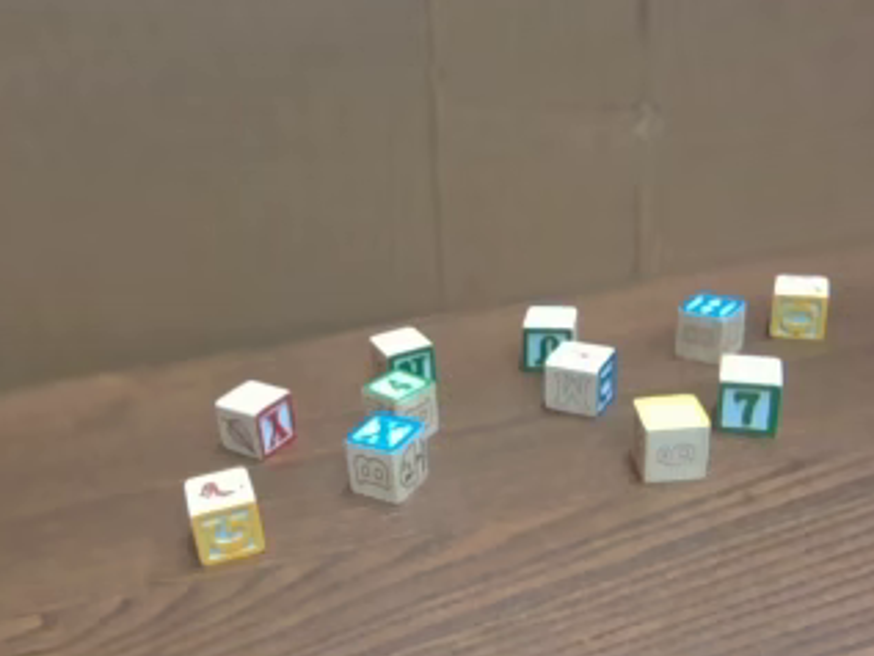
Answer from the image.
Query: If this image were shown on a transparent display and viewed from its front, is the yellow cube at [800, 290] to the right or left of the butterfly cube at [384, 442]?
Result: Right.
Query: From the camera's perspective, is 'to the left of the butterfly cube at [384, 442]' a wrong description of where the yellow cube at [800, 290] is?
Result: Yes.
